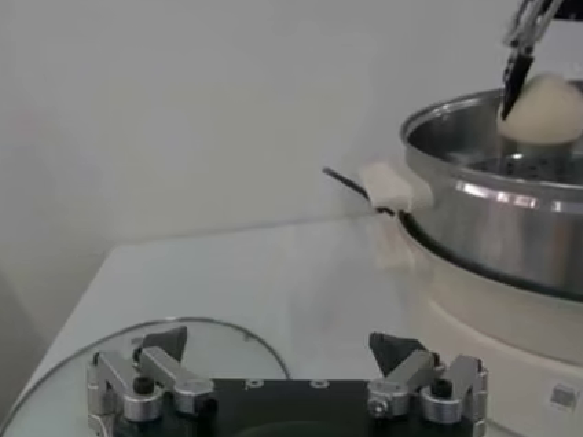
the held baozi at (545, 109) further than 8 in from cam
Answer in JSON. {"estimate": true}
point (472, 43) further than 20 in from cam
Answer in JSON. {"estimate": true}
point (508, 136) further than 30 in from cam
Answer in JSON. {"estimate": false}
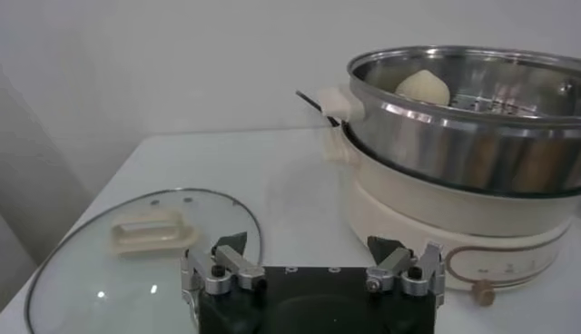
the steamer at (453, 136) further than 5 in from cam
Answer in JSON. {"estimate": true}
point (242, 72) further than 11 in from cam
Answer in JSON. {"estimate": true}
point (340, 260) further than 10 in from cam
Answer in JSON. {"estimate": true}
